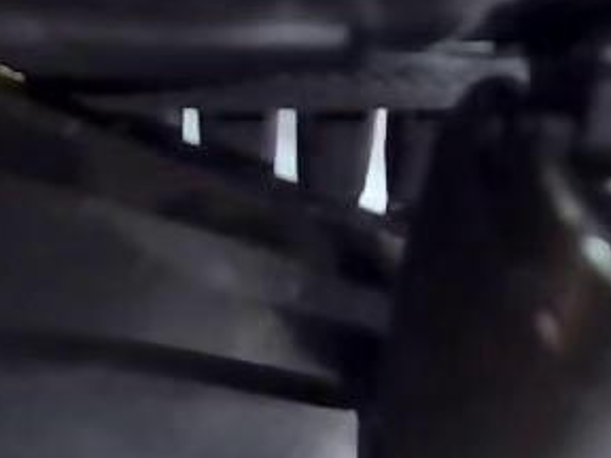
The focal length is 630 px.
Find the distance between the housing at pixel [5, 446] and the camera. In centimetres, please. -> It's about 9.8 cm away.
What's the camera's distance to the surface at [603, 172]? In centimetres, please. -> Depth: 5.9 cm.
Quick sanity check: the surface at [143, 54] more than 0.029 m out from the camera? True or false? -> True.
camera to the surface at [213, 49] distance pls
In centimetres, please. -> It's about 6.1 cm away.
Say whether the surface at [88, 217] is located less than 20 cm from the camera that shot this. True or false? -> True.
